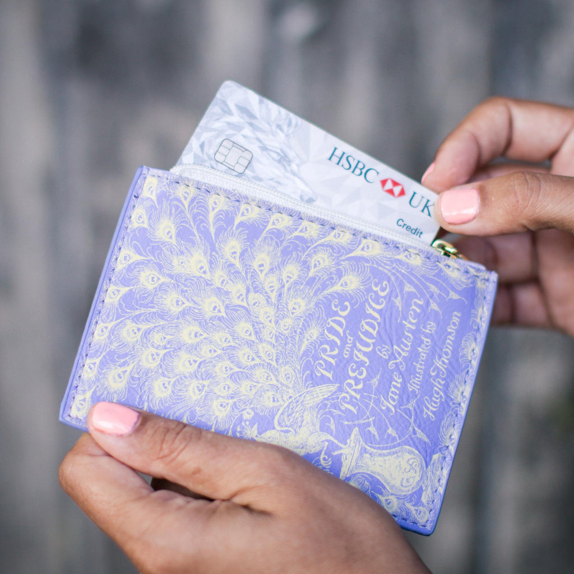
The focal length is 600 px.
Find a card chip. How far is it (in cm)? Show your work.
Position in the image: (233, 156)
Opposite edges: (218, 147), (248, 164)
Apparent size = √((248 - 218)² + (164 - 147)²) = 34 px
True size ≈ 1.2 cm
Distance = focal length × true size / apparent size = 600 × 1.2 / 34 = 21.2 cm
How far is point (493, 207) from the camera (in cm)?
20.4
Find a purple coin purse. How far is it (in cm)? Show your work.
Position in the image: (287, 332)
Opposite edges: (105, 267), (467, 401)
Apparent size = √((467 - 105)² + (401 - 267)²) = 386 px
True size ≈ 12.2 cm
Distance = focal length × true size / apparent size = 600 × 12.2 / 386 = 19.0 cm
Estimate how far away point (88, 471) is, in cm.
17.6
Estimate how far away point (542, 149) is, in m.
0.263
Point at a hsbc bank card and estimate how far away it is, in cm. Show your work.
Position in the image: (307, 164)
Opposite edges: (204, 118), (438, 223)
Apparent size = √((438 - 204)² + (223 - 118)²) = 256 px
True size ≈ 8.8 cm
Distance = focal length × true size / apparent size = 600 × 8.8 / 256 = 20.6 cm
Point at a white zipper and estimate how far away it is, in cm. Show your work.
Position in the image: (298, 205)
Opposite edges: (174, 166), (457, 258)
Apparent size = √((457 - 174)² + (258 - 166)²) = 298 px
True size ≈ 9.7 cm
Distance = focal length × true size / apparent size = 600 × 9.7 / 298 = 19.5 cm
